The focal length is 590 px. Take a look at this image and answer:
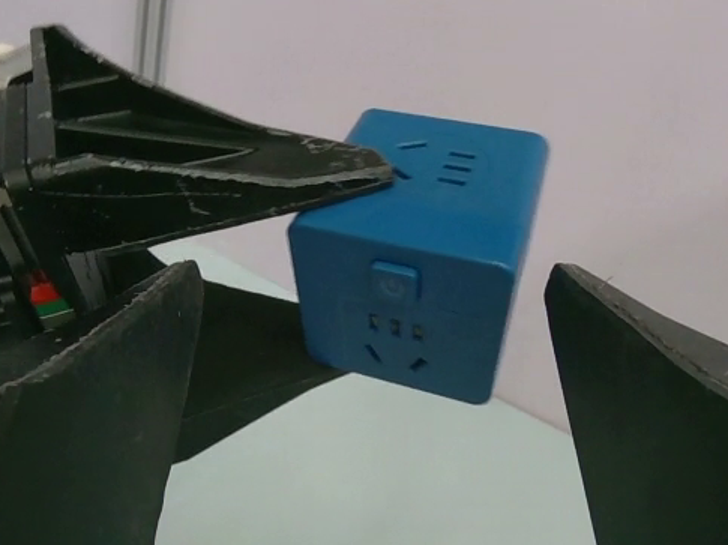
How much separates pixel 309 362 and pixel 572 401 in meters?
0.082

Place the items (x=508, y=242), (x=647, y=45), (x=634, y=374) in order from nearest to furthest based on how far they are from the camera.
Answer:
(x=634, y=374), (x=508, y=242), (x=647, y=45)

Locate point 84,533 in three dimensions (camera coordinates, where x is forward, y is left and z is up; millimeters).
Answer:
(90, 44, -41)

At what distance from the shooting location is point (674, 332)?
96 mm

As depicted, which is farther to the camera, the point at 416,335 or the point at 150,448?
the point at 416,335

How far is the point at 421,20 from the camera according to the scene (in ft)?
1.829

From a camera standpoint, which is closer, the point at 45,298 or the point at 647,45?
the point at 45,298

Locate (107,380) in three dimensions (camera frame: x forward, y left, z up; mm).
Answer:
(94, 41, -17)

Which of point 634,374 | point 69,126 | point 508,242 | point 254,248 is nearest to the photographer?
point 634,374

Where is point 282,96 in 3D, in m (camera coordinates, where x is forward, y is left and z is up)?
(0.667, 0.091, 0.196)

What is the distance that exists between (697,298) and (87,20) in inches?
27.92

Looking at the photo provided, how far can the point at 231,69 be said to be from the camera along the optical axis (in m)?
0.688

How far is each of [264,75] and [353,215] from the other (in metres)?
0.571

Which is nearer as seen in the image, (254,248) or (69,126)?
(69,126)

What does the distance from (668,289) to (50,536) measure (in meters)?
0.564

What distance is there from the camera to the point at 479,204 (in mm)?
147

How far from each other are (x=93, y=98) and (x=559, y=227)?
481mm

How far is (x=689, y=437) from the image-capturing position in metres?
0.079

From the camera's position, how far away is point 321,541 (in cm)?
54.9

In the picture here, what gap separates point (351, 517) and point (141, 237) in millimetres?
494

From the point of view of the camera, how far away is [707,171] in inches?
19.18

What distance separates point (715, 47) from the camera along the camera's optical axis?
44.5 centimetres

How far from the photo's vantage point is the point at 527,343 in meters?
0.645
